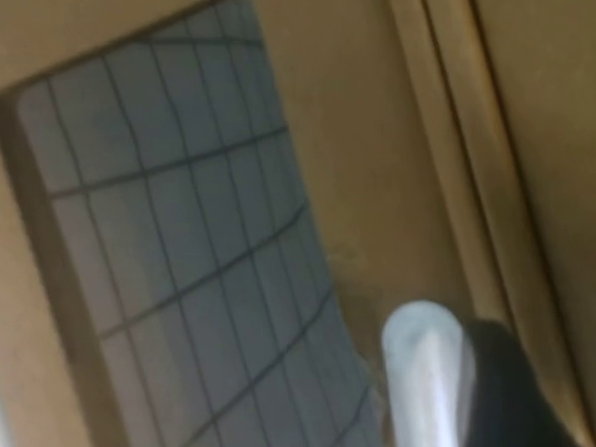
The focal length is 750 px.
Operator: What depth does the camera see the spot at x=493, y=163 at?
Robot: It's about 134mm away.
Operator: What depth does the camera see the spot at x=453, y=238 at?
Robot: It's about 140mm away.
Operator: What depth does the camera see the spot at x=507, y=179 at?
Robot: It's about 134mm away.
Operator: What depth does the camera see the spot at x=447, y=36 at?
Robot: It's about 133mm away.
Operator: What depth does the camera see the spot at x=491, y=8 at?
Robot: It's about 131mm away.
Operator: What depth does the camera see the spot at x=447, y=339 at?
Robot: It's about 142mm away.
